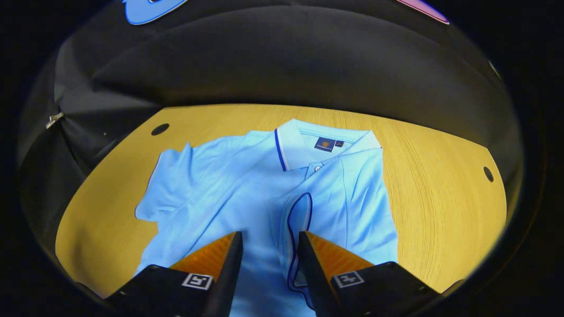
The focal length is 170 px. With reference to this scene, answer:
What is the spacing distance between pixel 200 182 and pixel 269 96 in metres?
0.26

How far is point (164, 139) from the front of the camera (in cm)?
28.8

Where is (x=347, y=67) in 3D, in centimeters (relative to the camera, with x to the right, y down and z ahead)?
(12.2, -18.5, 25.1)

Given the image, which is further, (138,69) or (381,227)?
(138,69)

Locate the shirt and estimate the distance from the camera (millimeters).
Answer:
(245,187), 209 millimeters

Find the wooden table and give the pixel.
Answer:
(435, 198)

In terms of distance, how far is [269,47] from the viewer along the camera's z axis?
9.43 inches

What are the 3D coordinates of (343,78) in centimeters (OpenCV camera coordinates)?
(11.9, -17.1, 27.5)

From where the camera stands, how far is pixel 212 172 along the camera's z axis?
0.23 meters

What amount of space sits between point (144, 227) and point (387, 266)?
0.25 m

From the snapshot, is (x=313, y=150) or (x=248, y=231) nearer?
(x=248, y=231)

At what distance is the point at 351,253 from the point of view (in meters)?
0.10

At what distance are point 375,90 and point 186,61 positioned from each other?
0.39m

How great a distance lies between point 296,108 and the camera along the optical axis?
366mm

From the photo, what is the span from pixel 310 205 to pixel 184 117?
0.36 metres

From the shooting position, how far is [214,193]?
0.20 m

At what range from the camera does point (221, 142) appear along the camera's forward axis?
0.902 feet

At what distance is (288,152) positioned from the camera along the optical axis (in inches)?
10.19
